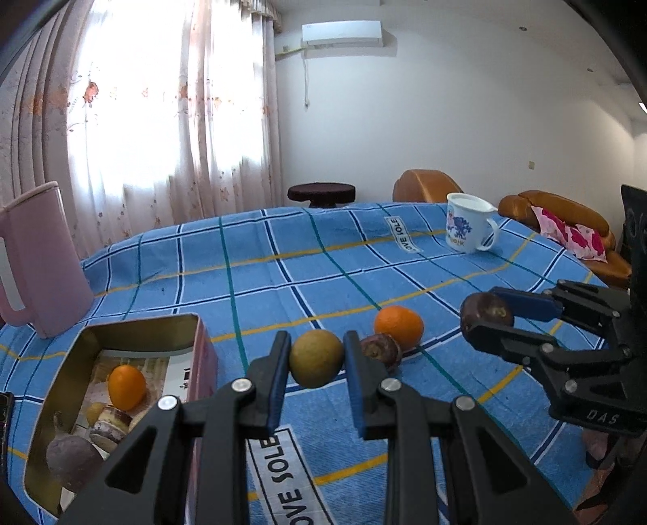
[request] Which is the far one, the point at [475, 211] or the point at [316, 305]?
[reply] point at [475, 211]
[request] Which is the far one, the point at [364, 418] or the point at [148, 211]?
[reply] point at [148, 211]
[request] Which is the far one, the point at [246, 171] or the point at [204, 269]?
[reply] point at [246, 171]
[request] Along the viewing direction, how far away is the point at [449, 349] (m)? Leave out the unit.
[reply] 0.207
